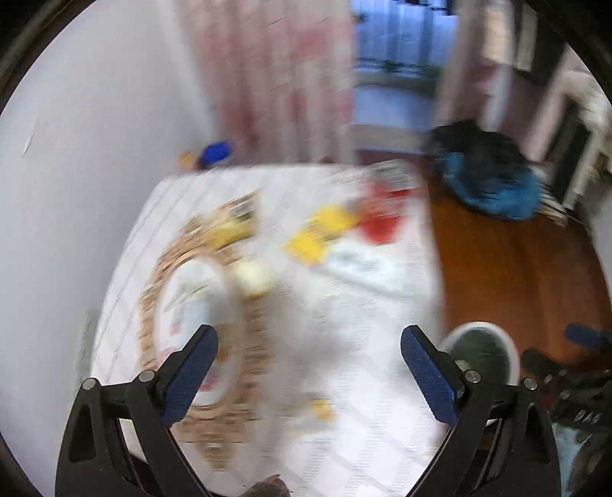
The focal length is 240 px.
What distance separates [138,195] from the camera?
675mm

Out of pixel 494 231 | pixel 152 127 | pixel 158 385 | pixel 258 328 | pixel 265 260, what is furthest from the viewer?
pixel 494 231

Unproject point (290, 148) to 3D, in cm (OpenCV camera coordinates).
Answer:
(-8.4, -50.5, 97.1)

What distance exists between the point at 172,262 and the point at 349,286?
10.85 inches

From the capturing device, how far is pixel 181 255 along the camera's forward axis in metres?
0.34

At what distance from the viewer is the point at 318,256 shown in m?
0.32

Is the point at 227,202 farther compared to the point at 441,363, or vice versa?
the point at 227,202

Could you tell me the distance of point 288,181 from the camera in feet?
1.32

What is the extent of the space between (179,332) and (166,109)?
3.239 feet

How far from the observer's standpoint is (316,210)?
14.37 inches

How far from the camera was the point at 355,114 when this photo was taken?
1.40m

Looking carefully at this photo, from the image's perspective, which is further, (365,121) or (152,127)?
(365,121)

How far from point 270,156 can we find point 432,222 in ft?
2.47

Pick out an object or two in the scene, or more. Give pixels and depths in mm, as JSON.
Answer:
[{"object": "bin", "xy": [478, 328], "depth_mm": 407}, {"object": "can", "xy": [381, 218], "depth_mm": 275}]

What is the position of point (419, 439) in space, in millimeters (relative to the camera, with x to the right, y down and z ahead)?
(130, 210, 193)

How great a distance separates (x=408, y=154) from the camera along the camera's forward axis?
112.2 cm

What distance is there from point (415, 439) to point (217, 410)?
0.24m

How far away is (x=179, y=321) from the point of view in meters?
0.28
